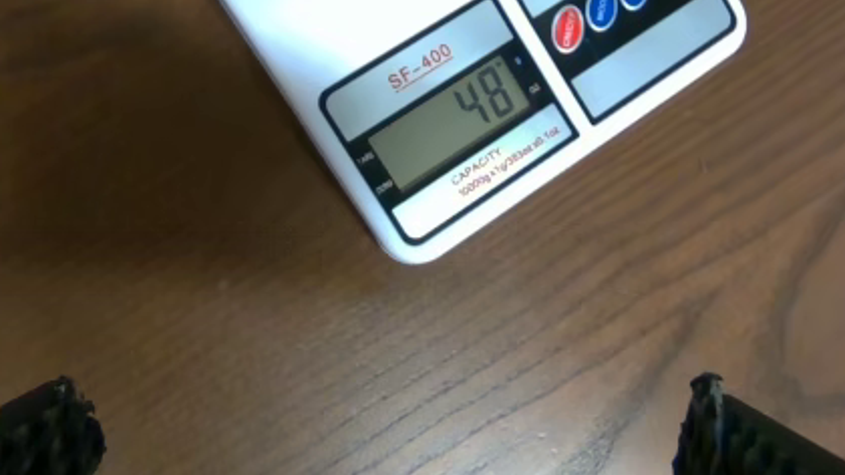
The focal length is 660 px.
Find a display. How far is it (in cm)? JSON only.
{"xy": [461, 115], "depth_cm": 20.6}
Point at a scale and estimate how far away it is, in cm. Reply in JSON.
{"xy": [471, 39], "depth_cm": 20.8}
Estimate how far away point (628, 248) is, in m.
0.228
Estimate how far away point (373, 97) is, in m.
0.200
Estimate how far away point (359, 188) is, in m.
0.197
